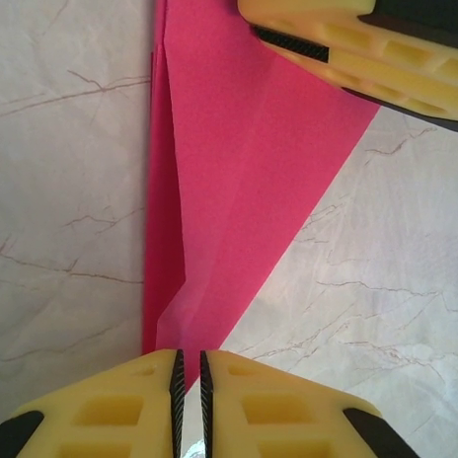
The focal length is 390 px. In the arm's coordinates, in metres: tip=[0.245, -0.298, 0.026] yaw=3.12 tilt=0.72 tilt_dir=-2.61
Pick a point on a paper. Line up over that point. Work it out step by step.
Paper: pixel (254, 136)
Going straight down, the gripper lands at: (167, 354)
Gap right in the picture ≈ 0.025 m
Gap up in the picture ≈ 0.058 m
Picture right, in the arm's axes = (cos(yaw), sin(yaw)) = (cos(3.12), sin(3.12)) = (-1.000, 0.022)
Picture up, in the arm's axes = (-sin(yaw), cos(yaw)) = (-0.022, -1.000)
Move = gap right · picture right + gap up · picture up = 0.025 · (-1.000, 0.022) + 0.058 · (-0.022, -1.000) = (-0.026, -0.057) m
New position = tip + move = (0.245, -0.298) + (-0.026, -0.057) = (0.219, -0.355) m
Distance to move = √((-0.026)² + (-0.057)²) = 0.063 m
Lined up before moving (within 0.02 m)? 0.063 ≥ 0.02, so no
